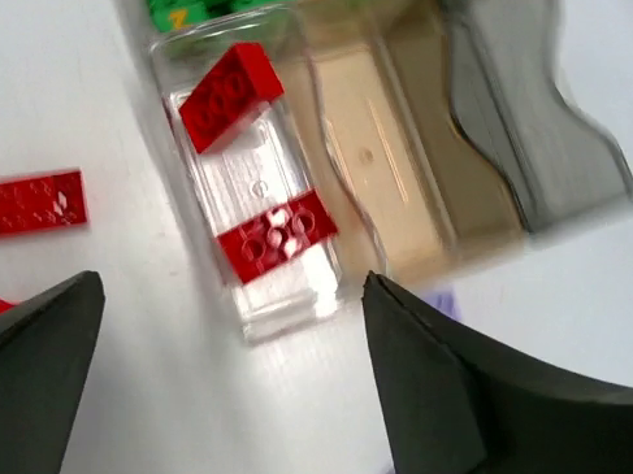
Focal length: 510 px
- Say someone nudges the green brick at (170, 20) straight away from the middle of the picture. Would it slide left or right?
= left
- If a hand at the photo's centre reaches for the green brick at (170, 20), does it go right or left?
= left
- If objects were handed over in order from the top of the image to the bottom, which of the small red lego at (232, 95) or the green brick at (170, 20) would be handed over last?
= the small red lego
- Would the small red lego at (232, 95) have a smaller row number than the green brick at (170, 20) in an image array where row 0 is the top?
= no
